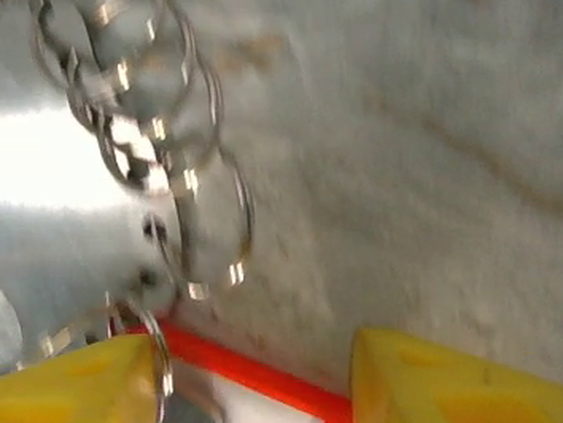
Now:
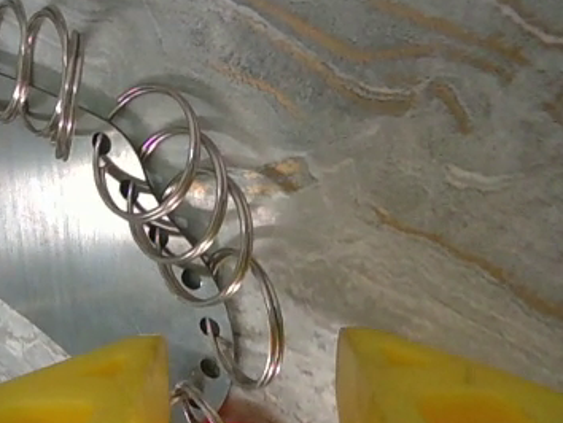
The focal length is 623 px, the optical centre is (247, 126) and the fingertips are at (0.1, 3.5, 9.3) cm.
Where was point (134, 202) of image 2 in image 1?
[76, 80]
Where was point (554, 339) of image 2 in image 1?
[546, 238]
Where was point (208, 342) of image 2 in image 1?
[152, 245]
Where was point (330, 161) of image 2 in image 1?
[315, 34]
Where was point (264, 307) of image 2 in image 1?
[227, 210]
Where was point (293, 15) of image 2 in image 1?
out of view
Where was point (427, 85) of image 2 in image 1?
out of view
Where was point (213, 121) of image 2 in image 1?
out of view
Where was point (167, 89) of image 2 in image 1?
out of view
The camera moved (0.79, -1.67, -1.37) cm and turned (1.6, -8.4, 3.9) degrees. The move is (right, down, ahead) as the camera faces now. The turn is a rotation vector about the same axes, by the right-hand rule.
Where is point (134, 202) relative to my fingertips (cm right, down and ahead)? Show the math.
Match in image 1: (76, 80)
Lens distortion: small
Without the rotation = (76, 80) rotated by (-1.6, 8.4, -3.9) degrees = (169, 107)
Parallax in y = 107 - 202 = -95 px
Pixels from centre = 107 - 126 = -19 px
Depth = (focal length * move down - pixels from centre * move ahead) / parallax = (623 * (-1.67) - (-19) * (-1.37)) / (-95) = (-1040.41 - 26.03) / (-95) = -1066.44 / (-95) = 11.2 cm
Right of the camera = (x - centre x) * depth / focal length = (134 - 247) * 11.2 / 623 = -2.0 cm
Down from the camera = (y - centre y) * depth / focal length = (202 - 126) * 11.2 / 623 = 1.4 cm
Offset = (right, down, depth) - fingertips = (-2.0, 1.4, 11.2) - (0.1, 3.5, 9.3) = (-2.1, -2.1, 1.9) cm
Between the fingers? no
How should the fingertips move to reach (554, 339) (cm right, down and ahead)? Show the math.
Match in image 1: (546, 238)
Lens distortion: small
Without the rotation = (546, 238) rotated by (-1.6, 8.4, -3.9) degrees = (678, 241)
Parallax in x = 678 - 554 = 124 px
Pixels from centre = 678 - 247 = 431 px
Depth = (focal length * move right - pixels from centre * move ahead) / parallax = (623 * 0.79 - 431 * (-1.37)) / 124 = (492.17 - (-590.47)) / 124 = 1082.64 / 124 = 8.7 cm
Right of the camera = (x - centre x) * depth / focal length = (554 - 247) * 8.7 / 623 = 4.3 cm
Down from the camera = (y - centre y) * depth / focal length = (339 - 126) * 8.7 / 623 = 3.0 cm
Offset = (right, down, depth) - fingertips = (4.3, 3.0, 8.7) - (0.1, 3.5, 9.3) = (4.2, -0.5, -0.6) cm
Between the fingers? maybe
